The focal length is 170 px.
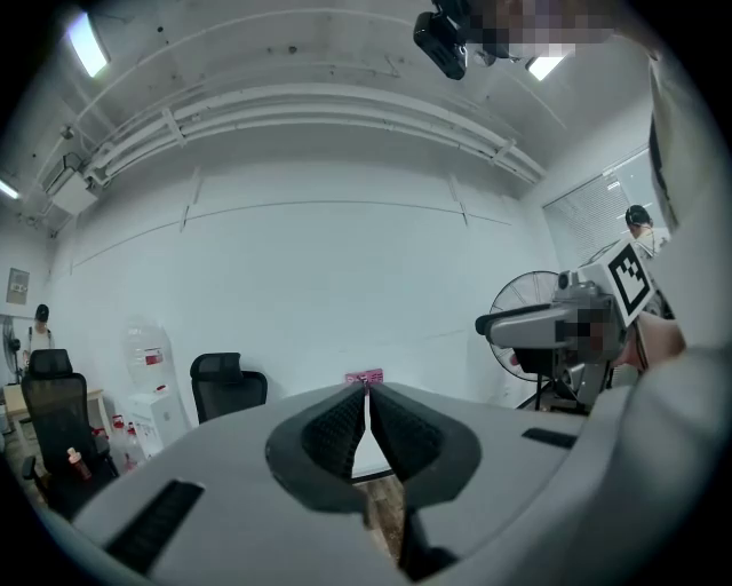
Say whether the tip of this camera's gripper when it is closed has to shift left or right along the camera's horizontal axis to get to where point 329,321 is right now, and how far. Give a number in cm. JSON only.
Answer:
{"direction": "left", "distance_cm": 24.2}

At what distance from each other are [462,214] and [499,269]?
65.4 centimetres

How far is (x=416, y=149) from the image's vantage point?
153.4cm

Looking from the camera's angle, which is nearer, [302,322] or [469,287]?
[302,322]

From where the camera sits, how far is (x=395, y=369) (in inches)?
44.13

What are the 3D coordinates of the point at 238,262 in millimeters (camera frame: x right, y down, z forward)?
(-888, -215, 1034)

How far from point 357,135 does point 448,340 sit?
84.36 inches

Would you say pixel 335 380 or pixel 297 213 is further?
pixel 297 213

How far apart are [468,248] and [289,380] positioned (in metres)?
1.763

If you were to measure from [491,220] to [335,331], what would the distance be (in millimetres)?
1929

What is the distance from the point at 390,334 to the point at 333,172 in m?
1.401

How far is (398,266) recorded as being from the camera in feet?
4.081

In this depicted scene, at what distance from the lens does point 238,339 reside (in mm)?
964

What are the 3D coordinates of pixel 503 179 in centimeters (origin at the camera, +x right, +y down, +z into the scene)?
(195.9, -163.3, 180.2)

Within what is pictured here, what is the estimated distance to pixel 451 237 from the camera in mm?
1389

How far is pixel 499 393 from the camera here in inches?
49.69

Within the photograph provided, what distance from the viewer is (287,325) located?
1042 millimetres

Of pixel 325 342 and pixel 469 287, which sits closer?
pixel 325 342

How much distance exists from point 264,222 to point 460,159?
7.473ft

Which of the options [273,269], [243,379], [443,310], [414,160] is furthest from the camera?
[414,160]

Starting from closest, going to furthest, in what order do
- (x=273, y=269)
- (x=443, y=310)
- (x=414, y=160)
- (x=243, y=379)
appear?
(x=243, y=379), (x=273, y=269), (x=443, y=310), (x=414, y=160)

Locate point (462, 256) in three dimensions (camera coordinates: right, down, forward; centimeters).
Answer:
(84.3, -32.1, 138.0)

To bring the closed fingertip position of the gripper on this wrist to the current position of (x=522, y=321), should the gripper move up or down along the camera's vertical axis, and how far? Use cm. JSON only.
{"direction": "up", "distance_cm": 3.0}

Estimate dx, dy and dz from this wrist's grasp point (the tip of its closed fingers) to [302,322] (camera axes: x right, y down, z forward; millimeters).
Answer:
(-416, 131, 953)

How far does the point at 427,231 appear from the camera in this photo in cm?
134.5

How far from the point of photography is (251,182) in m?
1.137

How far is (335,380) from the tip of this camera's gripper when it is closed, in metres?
1.080
